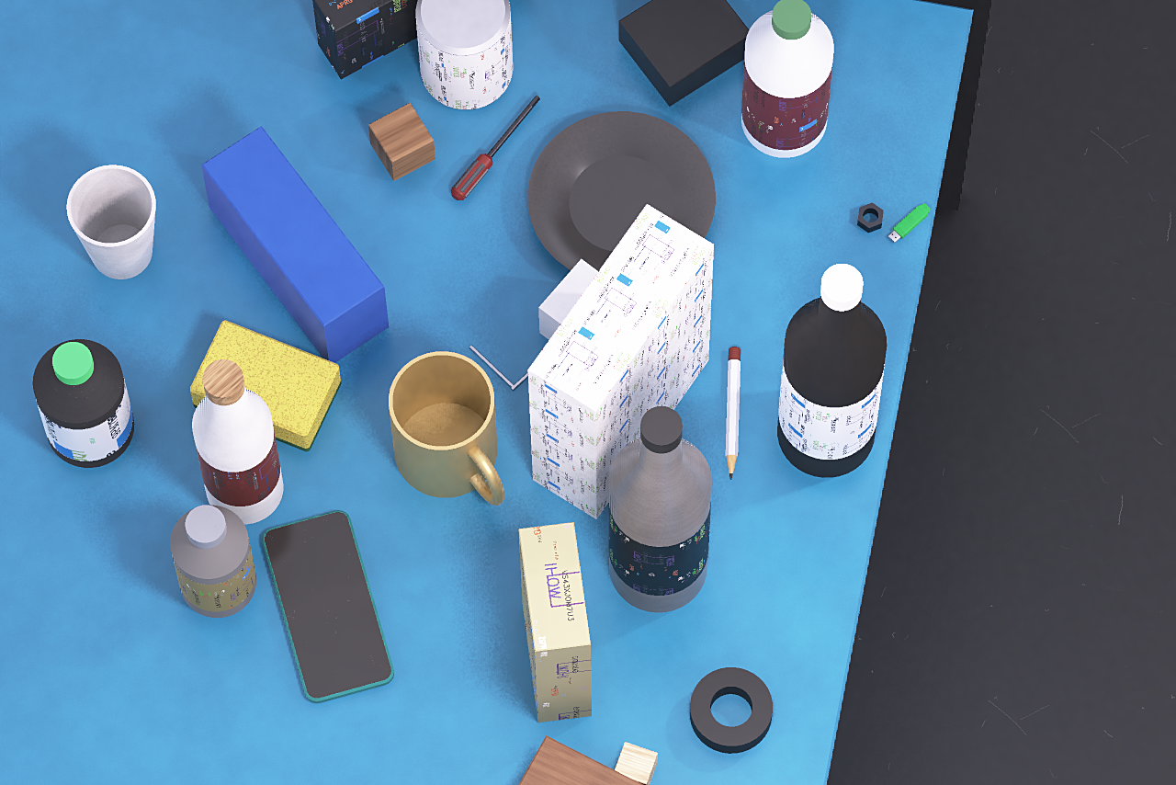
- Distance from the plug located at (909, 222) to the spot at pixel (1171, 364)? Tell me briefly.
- Roughly 0.74 m in a straight line.
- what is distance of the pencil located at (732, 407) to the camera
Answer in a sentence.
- It's about 3.91 m away.
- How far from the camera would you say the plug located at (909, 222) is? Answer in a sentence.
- It's 3.97 m away.
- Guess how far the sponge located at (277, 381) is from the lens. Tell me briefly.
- Around 3.89 m.
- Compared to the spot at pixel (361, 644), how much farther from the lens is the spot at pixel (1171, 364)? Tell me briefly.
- Approximately 0.81 m.
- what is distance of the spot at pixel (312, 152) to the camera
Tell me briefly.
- 4.00 m from the camera.
